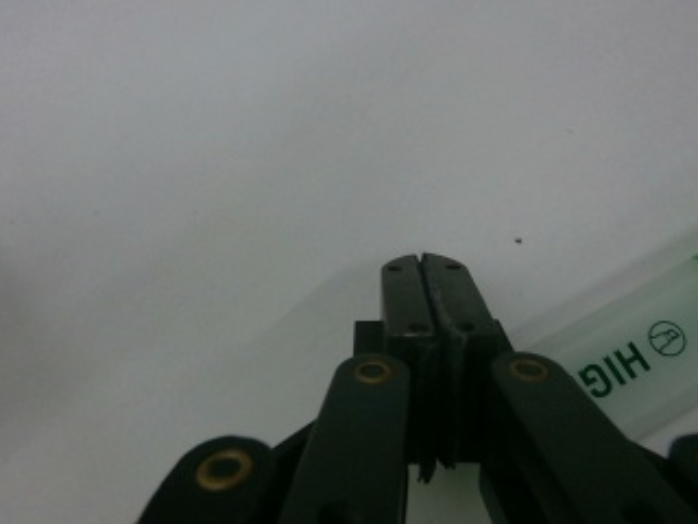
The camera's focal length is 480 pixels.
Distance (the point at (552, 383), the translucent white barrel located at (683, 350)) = 5.8 cm
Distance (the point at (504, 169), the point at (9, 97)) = 15.5 cm
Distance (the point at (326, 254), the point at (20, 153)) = 10.1 cm
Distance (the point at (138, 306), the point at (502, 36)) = 12.6 cm
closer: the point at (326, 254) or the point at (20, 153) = the point at (326, 254)
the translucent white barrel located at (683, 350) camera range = 10.1 cm
